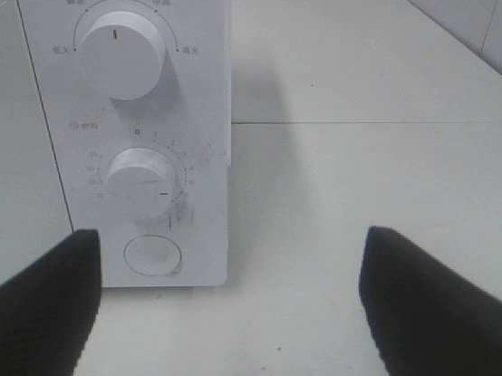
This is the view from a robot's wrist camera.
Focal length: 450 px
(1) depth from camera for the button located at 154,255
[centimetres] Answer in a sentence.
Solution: By my estimate, the button located at 154,255 is 29.0 cm from the camera.
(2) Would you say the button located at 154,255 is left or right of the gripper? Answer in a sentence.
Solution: The side of the gripper that the button located at 154,255 is on is the left.
